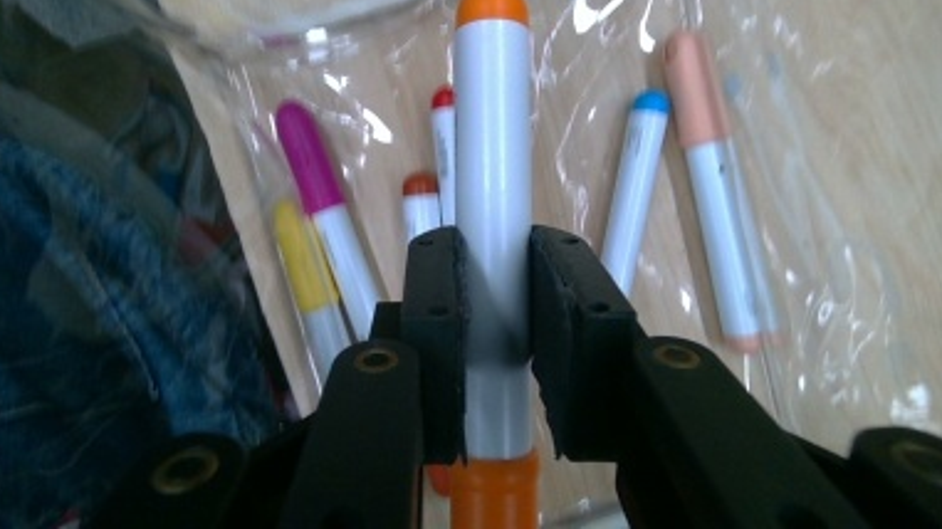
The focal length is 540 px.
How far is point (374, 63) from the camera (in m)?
0.23
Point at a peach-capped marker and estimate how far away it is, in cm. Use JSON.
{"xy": [730, 238], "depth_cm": 21.7}
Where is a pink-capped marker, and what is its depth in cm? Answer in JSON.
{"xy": [325, 208], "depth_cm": 21.5}
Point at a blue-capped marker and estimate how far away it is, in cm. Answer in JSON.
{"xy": [649, 114], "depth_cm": 21.4}
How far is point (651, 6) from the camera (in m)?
0.23
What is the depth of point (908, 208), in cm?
23.1
